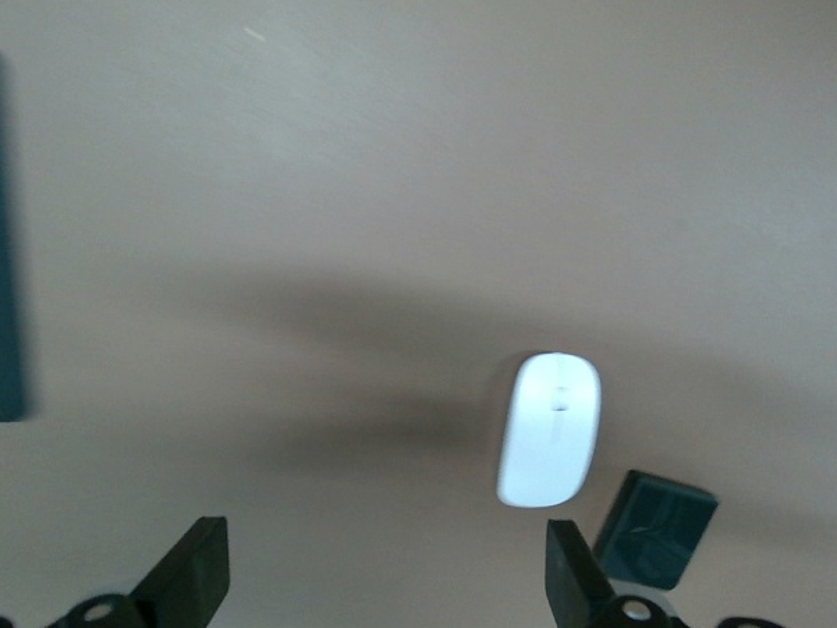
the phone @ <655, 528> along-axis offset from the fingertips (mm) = 227
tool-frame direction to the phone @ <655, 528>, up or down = down
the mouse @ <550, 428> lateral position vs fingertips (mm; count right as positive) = 94
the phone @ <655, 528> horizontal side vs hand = right
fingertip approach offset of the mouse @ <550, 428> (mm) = 186
